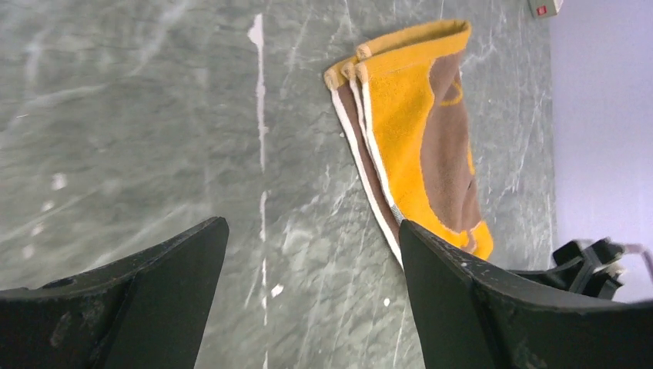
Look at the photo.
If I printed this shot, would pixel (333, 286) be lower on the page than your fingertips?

yes

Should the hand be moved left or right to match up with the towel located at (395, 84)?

right

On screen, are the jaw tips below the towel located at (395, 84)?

yes

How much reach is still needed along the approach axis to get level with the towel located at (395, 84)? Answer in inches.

5.4 inches

